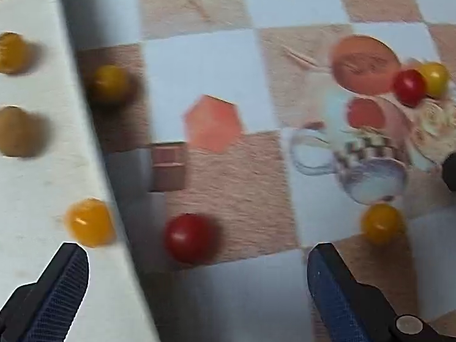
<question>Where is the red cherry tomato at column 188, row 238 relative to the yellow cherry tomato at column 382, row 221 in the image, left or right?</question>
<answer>left</answer>
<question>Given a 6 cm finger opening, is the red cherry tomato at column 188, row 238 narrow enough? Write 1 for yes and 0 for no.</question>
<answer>1</answer>
